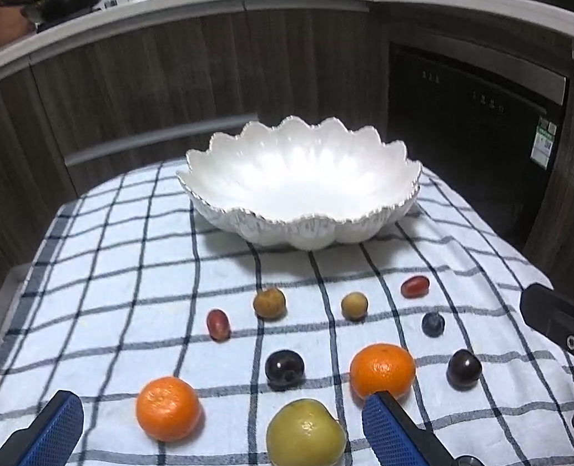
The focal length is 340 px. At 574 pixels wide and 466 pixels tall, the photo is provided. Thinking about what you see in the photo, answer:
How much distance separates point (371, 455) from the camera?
7.24 inches

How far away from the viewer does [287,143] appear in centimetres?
50.8

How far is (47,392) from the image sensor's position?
209mm

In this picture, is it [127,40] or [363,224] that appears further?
[127,40]

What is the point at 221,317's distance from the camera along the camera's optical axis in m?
0.27

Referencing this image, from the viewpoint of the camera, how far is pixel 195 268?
0.34m

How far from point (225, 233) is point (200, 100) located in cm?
64.4

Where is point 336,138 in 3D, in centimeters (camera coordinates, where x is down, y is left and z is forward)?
(-14.2, -7.7, 49.6)

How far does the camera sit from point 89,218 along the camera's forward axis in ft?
1.41

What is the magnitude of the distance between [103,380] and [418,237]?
353 mm

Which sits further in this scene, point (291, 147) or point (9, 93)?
point (9, 93)

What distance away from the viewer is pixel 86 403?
20.6cm

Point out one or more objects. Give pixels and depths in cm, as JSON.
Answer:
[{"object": "dark glossy plum", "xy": [283, 369], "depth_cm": 22.3}, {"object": "checked cloth", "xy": [127, 274], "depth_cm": 33.3}, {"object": "small matte blueberry", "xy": [432, 324], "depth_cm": 26.3}, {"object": "bowl", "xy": [302, 186], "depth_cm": 47.0}, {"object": "smooth yellow-green round fruit", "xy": [306, 438], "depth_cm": 15.9}]

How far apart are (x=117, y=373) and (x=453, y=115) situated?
828 millimetres

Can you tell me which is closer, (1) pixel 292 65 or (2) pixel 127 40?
(2) pixel 127 40

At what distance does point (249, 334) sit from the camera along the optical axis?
0.892 feet

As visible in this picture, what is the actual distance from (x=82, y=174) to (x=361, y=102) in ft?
2.89

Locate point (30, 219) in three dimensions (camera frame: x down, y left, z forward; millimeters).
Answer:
(-83, 831, 898)
